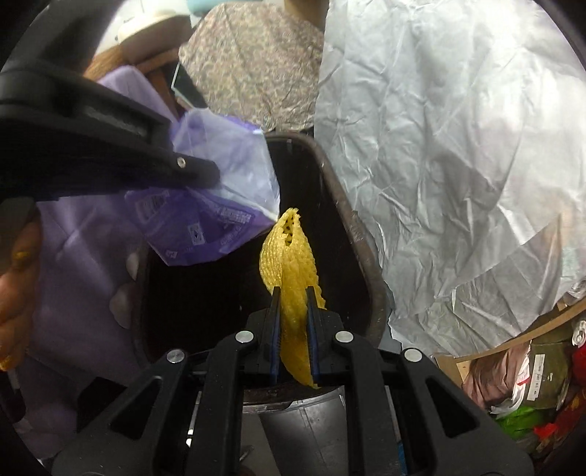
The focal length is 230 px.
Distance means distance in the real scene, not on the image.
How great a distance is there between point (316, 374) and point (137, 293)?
0.181 m

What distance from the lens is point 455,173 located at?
0.253m

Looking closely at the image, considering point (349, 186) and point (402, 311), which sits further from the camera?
point (349, 186)

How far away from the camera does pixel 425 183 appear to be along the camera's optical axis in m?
0.342

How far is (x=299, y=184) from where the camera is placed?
316mm

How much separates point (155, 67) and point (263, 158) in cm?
73.8

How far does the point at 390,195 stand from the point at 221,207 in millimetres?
432

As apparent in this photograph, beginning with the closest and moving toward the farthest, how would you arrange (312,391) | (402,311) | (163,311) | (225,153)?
1. (312,391)
2. (225,153)
3. (163,311)
4. (402,311)

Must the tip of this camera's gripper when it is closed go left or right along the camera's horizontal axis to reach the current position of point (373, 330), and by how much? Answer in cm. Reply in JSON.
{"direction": "right", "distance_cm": 5.2}

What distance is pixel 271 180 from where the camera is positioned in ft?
0.498

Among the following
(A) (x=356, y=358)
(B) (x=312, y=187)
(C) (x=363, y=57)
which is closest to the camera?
(A) (x=356, y=358)

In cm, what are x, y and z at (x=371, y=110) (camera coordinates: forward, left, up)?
(42.2, -17.4, 28.0)

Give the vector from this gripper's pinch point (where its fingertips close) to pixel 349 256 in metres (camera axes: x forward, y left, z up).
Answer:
(0.059, -0.047, 0.020)

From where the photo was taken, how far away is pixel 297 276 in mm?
124

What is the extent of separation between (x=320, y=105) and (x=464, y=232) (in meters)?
0.581

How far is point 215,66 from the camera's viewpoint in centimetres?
53.5

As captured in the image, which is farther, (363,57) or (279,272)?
(363,57)

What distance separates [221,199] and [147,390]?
4.73 inches

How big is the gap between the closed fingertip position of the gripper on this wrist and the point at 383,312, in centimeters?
6.3

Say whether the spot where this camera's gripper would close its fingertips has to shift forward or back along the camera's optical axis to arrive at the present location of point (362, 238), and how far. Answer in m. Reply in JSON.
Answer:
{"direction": "forward", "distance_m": 0.047}

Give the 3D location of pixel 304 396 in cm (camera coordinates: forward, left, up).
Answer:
(11.2, -0.7, -9.7)

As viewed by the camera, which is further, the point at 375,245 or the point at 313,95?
the point at 313,95

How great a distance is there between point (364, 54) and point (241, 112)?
47.2cm

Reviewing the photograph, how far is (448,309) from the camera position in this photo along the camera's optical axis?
1.056 ft

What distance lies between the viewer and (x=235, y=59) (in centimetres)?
53.3

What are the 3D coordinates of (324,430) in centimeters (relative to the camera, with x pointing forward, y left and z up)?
(47.2, -9.1, -56.1)

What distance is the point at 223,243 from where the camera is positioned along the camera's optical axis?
17.0 cm
